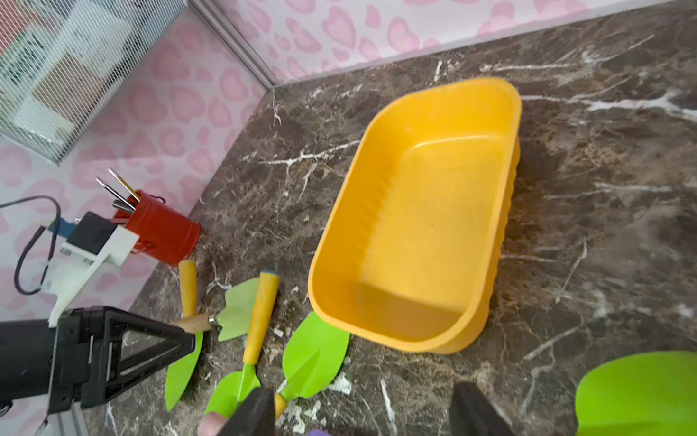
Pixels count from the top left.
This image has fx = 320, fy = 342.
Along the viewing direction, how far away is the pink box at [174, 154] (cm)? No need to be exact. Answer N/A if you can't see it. N/A
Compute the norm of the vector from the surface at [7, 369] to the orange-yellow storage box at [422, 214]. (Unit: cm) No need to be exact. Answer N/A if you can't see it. 36 centimetres or so.
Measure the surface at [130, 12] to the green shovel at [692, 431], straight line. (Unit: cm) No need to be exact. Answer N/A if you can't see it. Around 79 centimetres.
